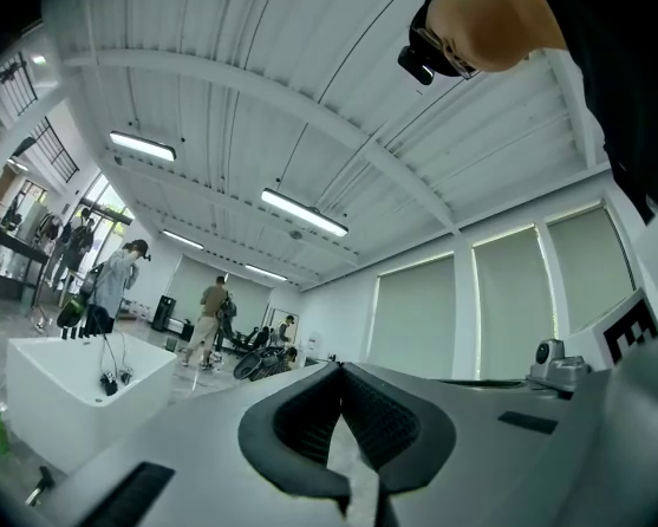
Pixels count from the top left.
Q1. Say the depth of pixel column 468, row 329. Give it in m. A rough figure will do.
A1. 1.55 m

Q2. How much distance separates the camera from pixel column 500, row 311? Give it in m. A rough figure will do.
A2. 1.43 m

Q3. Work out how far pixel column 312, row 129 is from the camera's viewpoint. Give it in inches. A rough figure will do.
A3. 60 in

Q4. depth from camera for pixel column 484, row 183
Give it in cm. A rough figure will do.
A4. 147 cm

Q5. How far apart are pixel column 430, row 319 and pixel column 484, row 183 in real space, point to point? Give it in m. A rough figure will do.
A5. 1.81 m

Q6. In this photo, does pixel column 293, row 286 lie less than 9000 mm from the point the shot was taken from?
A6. yep

